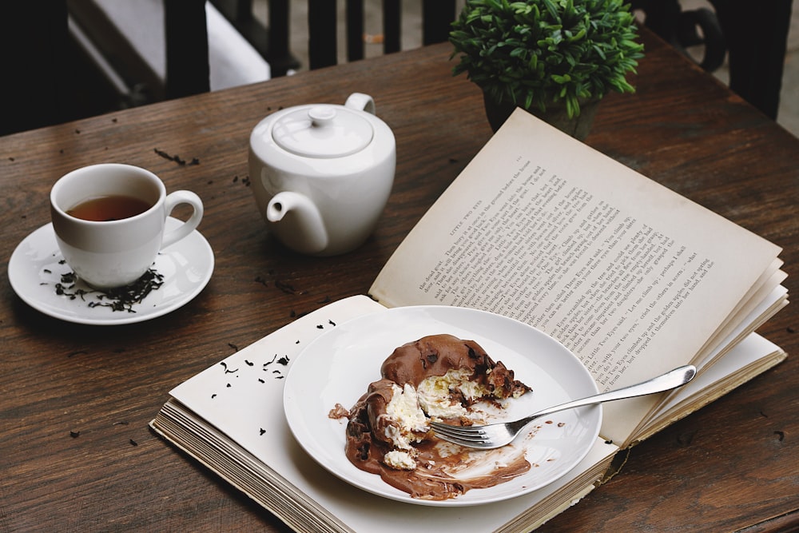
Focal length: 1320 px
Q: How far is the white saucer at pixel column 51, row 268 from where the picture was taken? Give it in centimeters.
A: 88.7
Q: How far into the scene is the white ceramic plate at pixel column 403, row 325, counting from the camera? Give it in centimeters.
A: 82.5
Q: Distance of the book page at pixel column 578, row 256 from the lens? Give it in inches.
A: 34.1
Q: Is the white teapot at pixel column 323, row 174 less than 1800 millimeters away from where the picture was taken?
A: Yep
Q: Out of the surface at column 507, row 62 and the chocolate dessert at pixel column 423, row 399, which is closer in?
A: chocolate dessert at pixel column 423, row 399
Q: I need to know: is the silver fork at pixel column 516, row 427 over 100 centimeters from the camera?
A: Nope
